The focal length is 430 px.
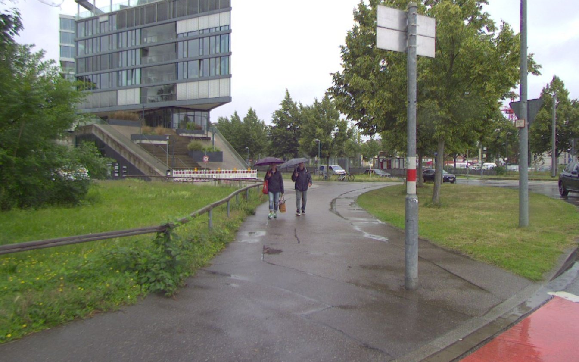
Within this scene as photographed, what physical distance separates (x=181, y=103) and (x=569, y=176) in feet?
164

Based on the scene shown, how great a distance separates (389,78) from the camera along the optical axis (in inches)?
655

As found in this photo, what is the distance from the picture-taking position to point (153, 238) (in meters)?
7.56

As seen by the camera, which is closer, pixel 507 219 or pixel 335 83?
pixel 507 219

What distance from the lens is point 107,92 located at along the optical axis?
6757cm

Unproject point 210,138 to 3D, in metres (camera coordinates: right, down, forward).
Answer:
(-11.00, -5.67, 59.39)

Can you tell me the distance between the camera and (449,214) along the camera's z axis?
13281 mm

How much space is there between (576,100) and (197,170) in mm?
58658

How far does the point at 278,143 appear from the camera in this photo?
2704 inches

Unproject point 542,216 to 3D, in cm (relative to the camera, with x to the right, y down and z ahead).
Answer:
(719, 95, 1231)

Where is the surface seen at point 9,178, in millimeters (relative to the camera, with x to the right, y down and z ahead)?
(-9597, -72, 14502)

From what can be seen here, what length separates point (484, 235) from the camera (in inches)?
370

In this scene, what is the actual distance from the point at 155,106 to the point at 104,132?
15.0 metres

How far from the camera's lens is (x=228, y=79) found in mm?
56957

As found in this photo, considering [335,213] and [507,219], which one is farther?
[335,213]

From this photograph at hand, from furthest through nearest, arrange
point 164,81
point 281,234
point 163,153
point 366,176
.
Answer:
point 164,81
point 366,176
point 163,153
point 281,234

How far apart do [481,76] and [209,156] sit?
3752 centimetres

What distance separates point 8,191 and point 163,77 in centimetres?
5545

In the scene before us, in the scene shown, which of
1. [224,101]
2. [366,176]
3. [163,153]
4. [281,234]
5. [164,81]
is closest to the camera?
[281,234]

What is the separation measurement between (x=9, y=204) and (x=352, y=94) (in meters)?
19.5

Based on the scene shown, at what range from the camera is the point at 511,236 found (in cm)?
893

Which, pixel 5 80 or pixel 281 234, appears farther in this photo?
pixel 5 80

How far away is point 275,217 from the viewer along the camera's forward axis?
1247cm
